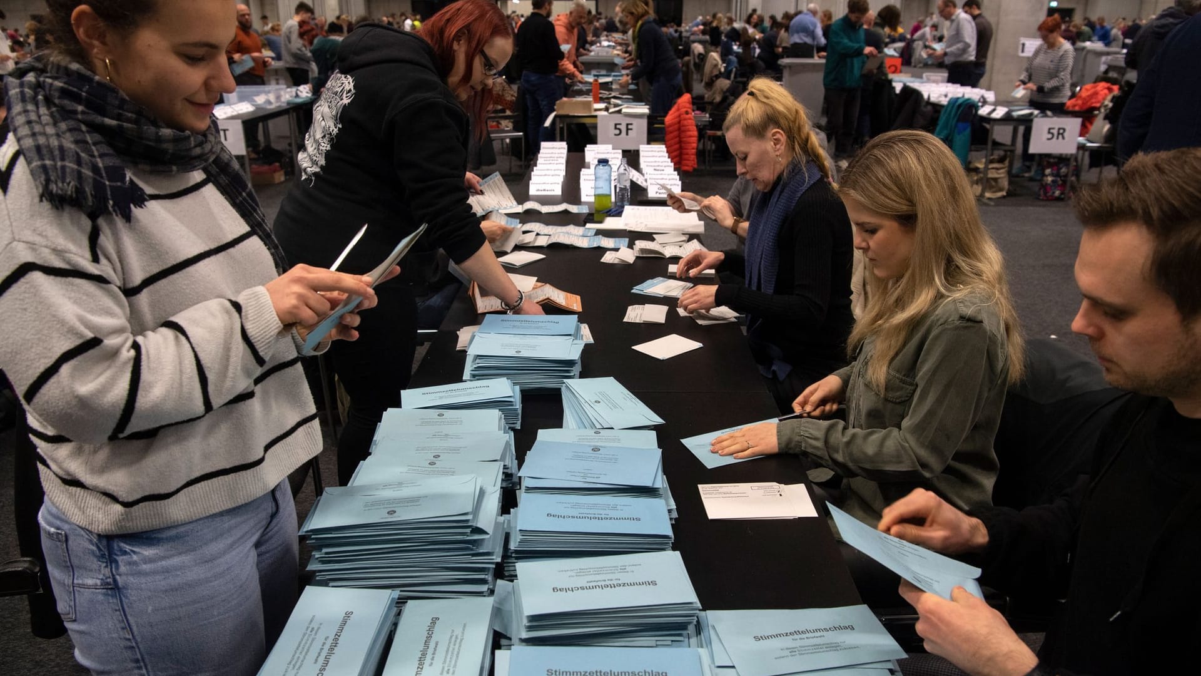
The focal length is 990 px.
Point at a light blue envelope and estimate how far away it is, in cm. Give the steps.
Pixel: (908, 558)
Edges: (826, 506), (983, 594)
Apparent size = sqrt((983 - 826)^2 + (594 - 506)^2) = 180 px
Physical size: about 22.5 cm
Depth = focal length * physical size / apparent size = 990 * 22.5 / 180 = 123.8 cm
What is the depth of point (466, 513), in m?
1.316
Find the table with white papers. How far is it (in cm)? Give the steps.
Pixel: (685, 413)
Edges: (511, 182), (822, 604)
Apparent size = sqrt((822 - 511)^2 + (604 - 182)^2) = 524 px
Physical size: about 96.8 cm
Depth = focal length * physical size / apparent size = 990 * 96.8 / 524 = 182.9 cm
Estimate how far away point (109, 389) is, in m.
1.051
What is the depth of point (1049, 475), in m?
1.668
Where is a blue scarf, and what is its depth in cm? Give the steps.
Pixel: (769, 249)
Edges: (764, 374), (788, 165)
Apparent size = sqrt((788 - 764)^2 + (374 - 165)^2) = 210 px
Physical size: about 49.2 cm
Depth = focal length * physical size / apparent size = 990 * 49.2 / 210 = 231.9 cm
